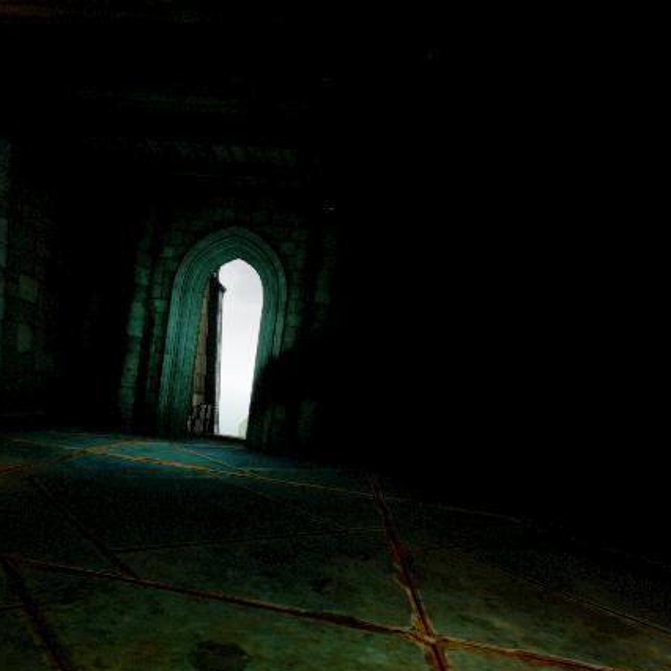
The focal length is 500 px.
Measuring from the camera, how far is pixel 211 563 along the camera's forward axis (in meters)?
3.35

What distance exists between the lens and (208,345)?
19.1 meters

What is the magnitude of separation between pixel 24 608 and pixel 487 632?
2.66 metres

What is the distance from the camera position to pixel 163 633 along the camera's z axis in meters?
2.28

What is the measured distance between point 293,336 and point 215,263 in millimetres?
2278

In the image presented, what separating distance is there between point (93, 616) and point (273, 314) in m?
8.02

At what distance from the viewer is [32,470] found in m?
5.23

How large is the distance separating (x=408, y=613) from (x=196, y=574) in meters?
1.40

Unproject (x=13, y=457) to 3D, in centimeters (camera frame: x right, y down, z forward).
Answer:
(-407, 152, 574)

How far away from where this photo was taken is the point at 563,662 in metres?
2.78

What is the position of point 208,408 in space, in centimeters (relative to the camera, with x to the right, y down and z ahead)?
(-485, 277, 1829)

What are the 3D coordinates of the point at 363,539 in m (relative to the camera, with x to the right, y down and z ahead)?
(0.24, 1.93, 4.60)

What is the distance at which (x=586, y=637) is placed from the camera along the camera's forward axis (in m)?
3.20

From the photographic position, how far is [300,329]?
32.6ft

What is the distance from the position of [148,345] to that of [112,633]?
8.28m

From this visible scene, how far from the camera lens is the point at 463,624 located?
10.0ft

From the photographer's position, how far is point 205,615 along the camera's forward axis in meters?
2.56

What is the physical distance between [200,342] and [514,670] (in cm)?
1687
